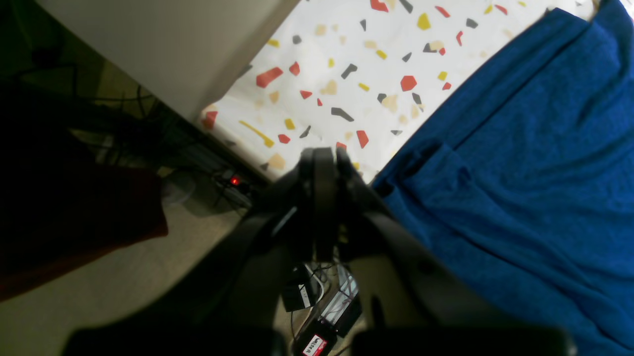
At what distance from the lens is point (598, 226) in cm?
22.8

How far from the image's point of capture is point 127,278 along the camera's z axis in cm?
97.7

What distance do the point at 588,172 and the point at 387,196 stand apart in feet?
0.605

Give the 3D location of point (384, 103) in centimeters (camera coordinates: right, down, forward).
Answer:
(5.1, -6.3, 21.9)

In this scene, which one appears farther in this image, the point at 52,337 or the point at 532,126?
the point at 52,337

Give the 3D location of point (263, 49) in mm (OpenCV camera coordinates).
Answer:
(-42, -95, 194)

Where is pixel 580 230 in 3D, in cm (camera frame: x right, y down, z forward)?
(22.2, 4.2, 22.7)

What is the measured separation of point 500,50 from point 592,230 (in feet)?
0.568

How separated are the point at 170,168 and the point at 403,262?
103.4 centimetres

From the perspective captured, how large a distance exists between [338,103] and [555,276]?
227 millimetres

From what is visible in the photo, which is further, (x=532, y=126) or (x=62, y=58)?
(x=62, y=58)

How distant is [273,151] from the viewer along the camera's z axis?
19.3cm

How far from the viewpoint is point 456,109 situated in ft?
0.727

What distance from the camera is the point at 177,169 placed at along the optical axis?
3.085ft

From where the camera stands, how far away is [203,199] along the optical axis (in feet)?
3.219

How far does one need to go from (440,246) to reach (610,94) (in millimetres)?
202

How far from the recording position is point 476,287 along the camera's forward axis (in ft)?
0.691

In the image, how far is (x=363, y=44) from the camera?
214 millimetres

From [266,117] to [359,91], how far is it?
0.254 feet

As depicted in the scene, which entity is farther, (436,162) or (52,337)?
(52,337)

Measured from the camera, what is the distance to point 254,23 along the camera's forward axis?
0.208 meters
